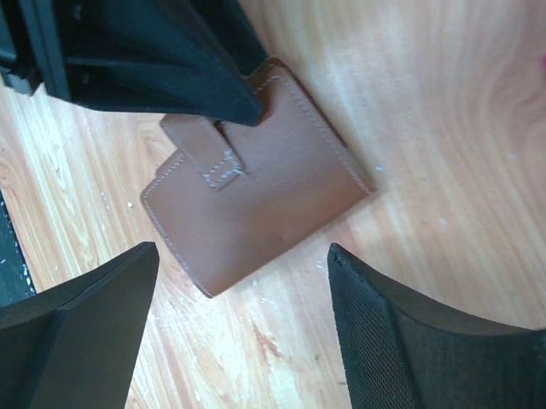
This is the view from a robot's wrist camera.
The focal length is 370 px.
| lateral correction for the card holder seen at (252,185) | 0.6cm to the right |
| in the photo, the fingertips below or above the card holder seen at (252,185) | below |
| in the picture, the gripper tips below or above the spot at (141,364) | above |
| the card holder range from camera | 17.6cm |
